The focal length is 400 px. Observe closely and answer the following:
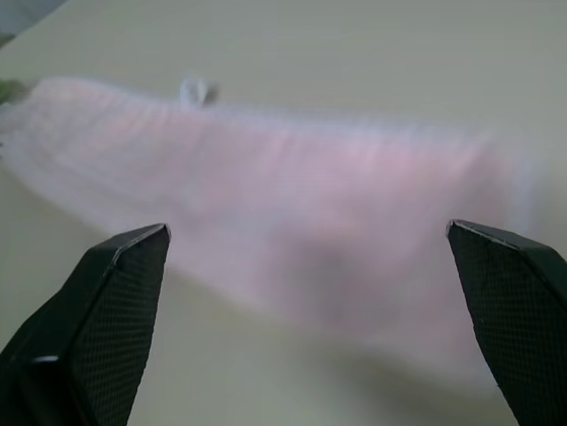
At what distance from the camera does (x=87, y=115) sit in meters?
0.359

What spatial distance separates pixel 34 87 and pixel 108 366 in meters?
0.497

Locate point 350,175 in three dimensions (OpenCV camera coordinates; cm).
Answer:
(3.5, -2.0, 21.4)

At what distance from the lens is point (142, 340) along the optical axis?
0.266ft

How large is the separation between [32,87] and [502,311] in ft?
1.741

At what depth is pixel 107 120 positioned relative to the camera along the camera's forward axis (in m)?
0.340

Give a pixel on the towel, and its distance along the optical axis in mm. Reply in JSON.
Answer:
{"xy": [287, 185], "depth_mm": 224}

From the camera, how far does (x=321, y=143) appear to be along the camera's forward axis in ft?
0.774

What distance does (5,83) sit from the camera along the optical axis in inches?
19.46

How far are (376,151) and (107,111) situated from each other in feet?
0.827

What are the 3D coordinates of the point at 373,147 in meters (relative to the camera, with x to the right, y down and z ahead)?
(0.050, -0.036, 0.221)

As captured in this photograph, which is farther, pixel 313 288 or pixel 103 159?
pixel 103 159

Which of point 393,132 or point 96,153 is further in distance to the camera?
point 96,153

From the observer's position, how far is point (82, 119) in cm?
35.8

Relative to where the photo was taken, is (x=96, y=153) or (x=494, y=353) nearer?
(x=494, y=353)

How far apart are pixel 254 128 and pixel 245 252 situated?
0.317ft

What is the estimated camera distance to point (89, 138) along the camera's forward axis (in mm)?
333

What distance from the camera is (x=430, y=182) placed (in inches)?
7.66
